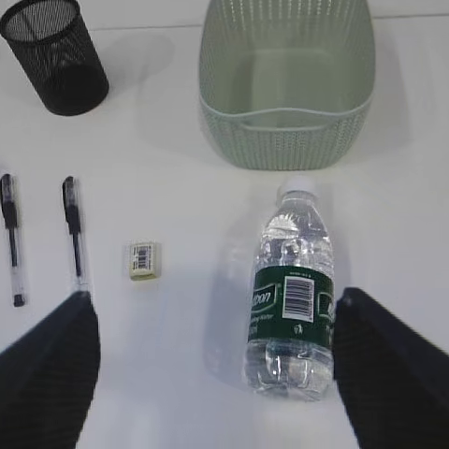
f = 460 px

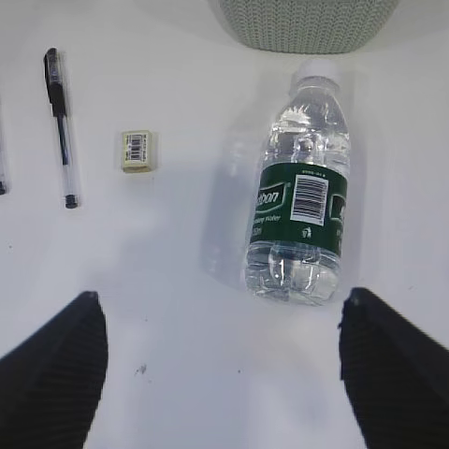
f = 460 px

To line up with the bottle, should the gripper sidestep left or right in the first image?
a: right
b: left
a
